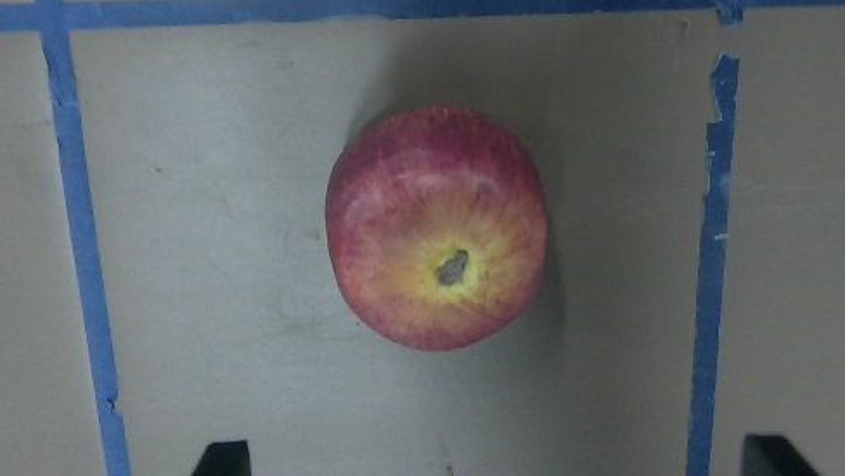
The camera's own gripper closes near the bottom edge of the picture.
How far is the red apple at (433, 206) from where the fingertips are? Answer: The straight-line distance between the gripper tips and the red apple at (433, 206) is 8.9 centimeters.
